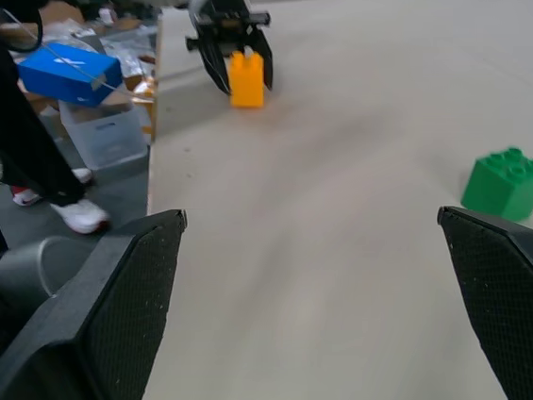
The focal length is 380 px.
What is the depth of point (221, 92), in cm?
40.6
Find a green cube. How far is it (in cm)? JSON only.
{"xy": [507, 183], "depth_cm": 21.7}
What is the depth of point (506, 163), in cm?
23.0
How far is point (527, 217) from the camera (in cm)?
23.8
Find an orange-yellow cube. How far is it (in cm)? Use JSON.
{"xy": [247, 77], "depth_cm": 34.0}
